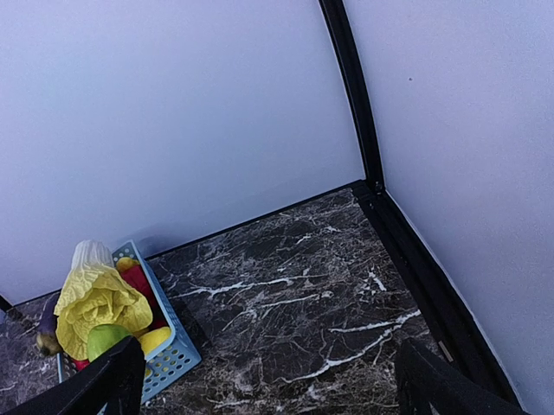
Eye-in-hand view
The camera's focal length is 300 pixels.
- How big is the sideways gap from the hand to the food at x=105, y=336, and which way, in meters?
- Left: 0.20 m
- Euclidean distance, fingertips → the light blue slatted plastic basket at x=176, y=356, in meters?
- 0.30 m
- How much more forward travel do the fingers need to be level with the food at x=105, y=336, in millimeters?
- 141 mm
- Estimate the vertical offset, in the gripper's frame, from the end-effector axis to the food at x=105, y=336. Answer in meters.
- Down: 0.18 m
